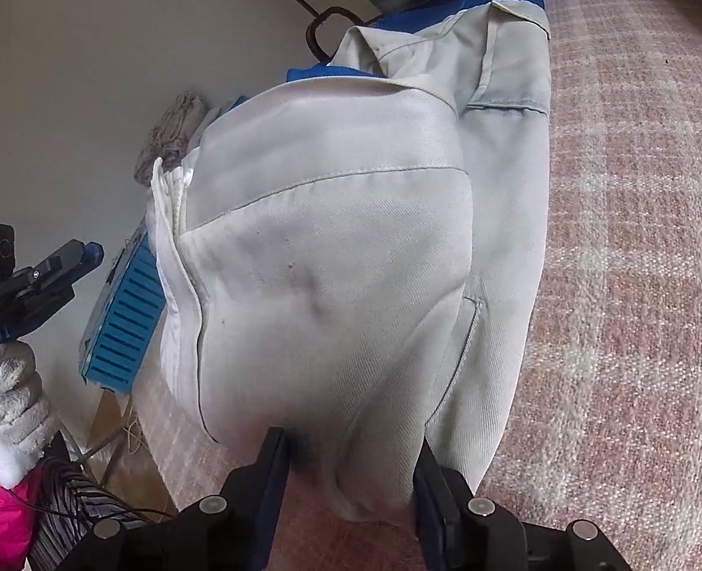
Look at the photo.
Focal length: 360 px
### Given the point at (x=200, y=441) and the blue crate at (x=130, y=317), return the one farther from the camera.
The blue crate at (x=130, y=317).

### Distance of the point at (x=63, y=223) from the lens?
Approximately 193.5 centimetres.

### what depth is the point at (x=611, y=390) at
Approximately 7.9 centimetres.

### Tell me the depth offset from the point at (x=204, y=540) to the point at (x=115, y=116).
Approximately 184.6 centimetres.

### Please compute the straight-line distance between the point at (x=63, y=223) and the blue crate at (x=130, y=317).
Approximately 117.3 centimetres.

